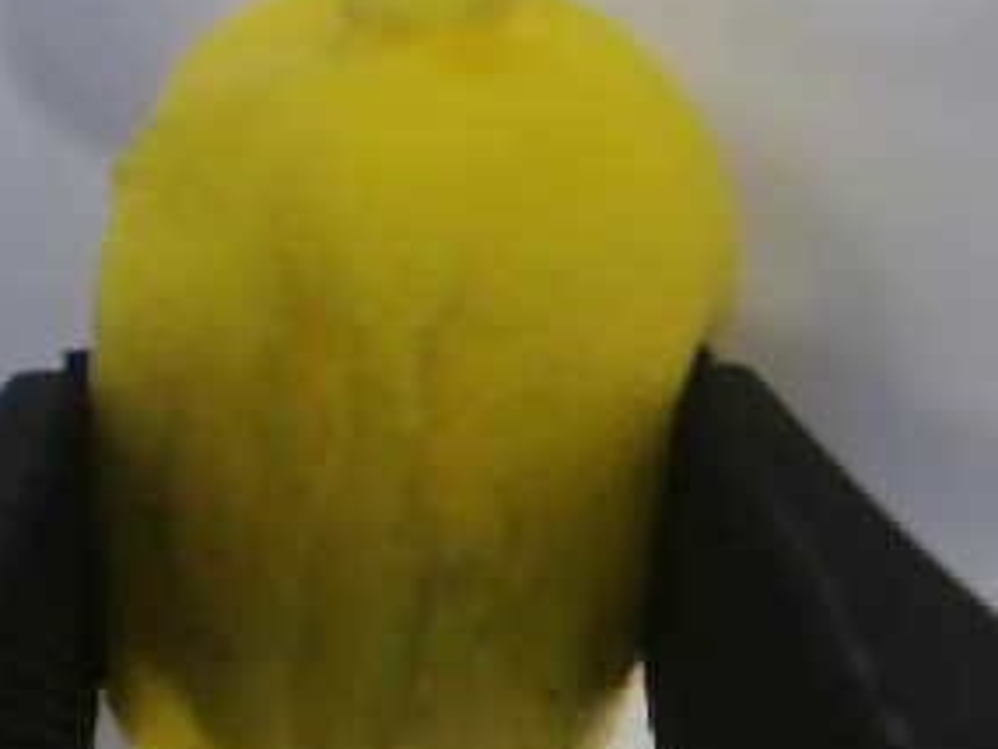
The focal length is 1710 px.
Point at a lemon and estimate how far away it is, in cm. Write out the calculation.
Position in the image: (418, 257)
Edges: (96, 358), (656, 501)
Apparent span = sqrt((656 - 96)^2 + (501 - 358)^2) = 578 px
Real span ≈ 3.6 cm
Distance = focal length * real span / apparent span = 1710 * 3.6 / 578 = 10.7 cm
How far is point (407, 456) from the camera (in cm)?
9.7
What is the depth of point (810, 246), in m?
0.125
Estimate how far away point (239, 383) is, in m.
0.101
